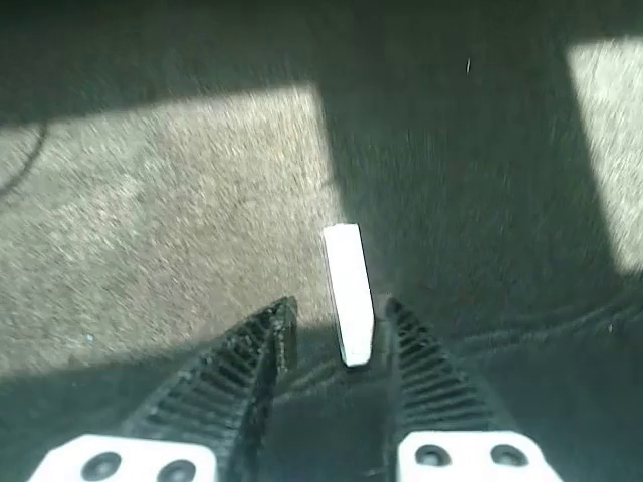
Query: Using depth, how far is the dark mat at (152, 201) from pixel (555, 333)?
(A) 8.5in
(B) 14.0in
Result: A
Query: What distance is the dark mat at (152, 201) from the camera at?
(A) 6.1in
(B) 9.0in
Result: B
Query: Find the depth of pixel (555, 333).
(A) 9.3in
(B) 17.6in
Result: A
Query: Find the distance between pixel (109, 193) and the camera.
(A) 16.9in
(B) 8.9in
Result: B
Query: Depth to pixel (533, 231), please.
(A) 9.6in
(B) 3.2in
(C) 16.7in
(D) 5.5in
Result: A
